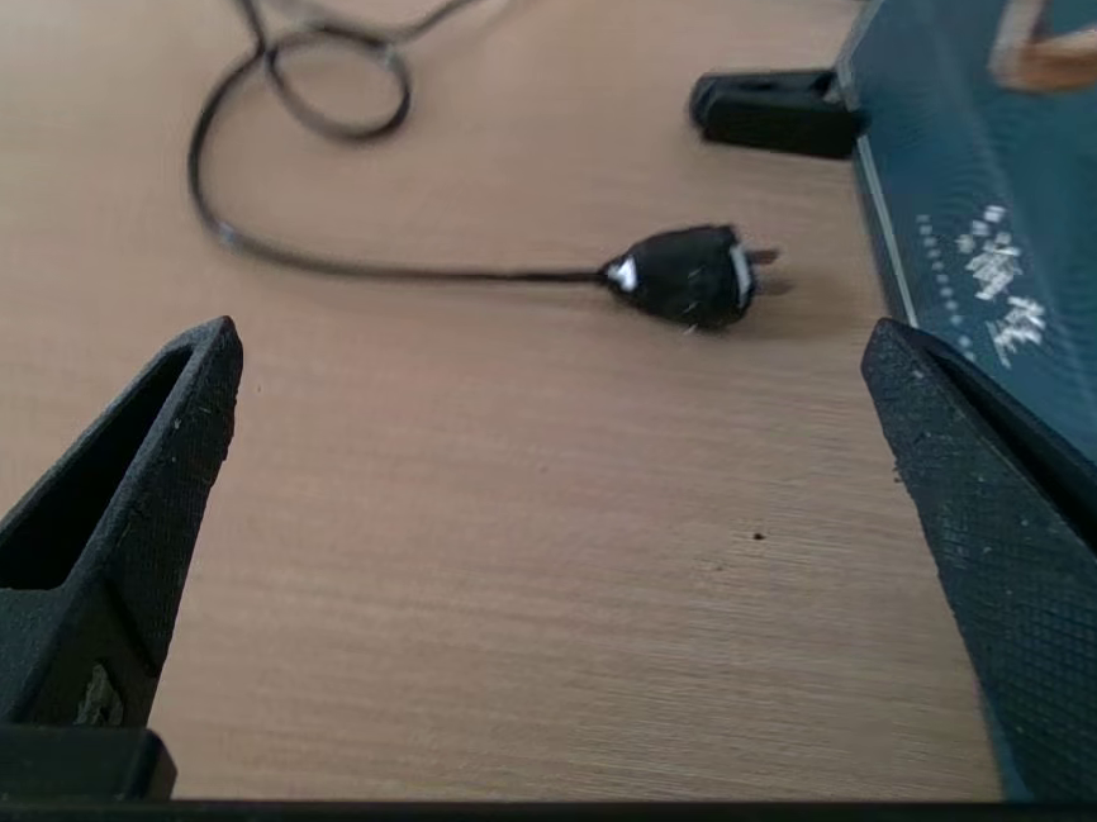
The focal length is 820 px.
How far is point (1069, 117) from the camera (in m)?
0.198
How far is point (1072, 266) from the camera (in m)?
0.190
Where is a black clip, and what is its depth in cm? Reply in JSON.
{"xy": [775, 110], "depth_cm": 31.0}
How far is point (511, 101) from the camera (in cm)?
32.5
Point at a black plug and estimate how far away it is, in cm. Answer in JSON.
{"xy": [685, 272], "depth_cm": 24.8}
